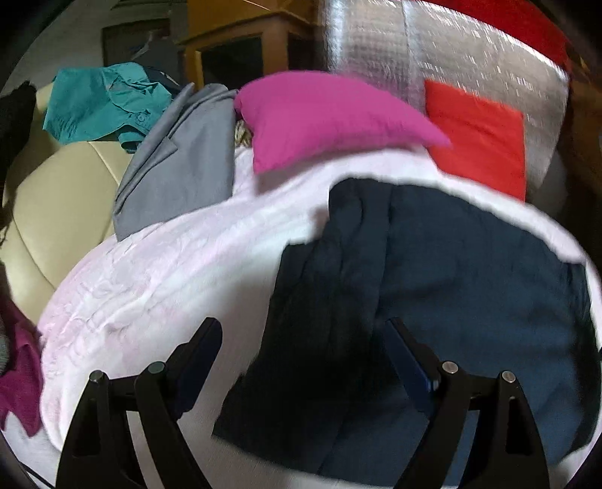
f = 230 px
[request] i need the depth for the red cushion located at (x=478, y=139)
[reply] ~48.5 centimeters.
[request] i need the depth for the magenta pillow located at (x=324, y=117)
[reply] ~31.4 centimeters.
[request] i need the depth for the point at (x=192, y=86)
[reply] ~37.8 centimeters.
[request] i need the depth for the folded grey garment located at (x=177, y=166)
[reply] ~39.0 centimeters.
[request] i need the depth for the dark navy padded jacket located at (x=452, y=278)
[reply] ~15.9 centimeters.
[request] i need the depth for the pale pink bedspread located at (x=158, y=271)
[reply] ~28.5 centimeters.
